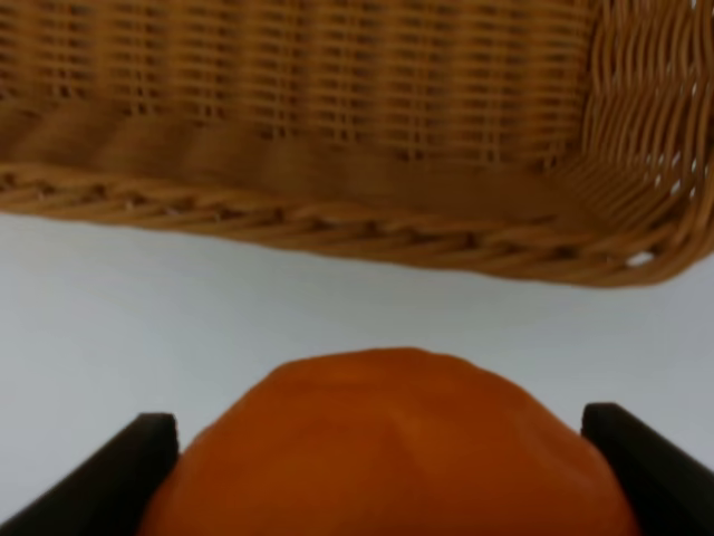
The picture puts the orange @ (392, 448) at a depth of 8.7 cm.
Checking the spot at (78, 489) against the spot at (430, 303), the one with less depth is the spot at (78, 489).
The range from the camera to the spot at (86, 25) is 22.3 cm.
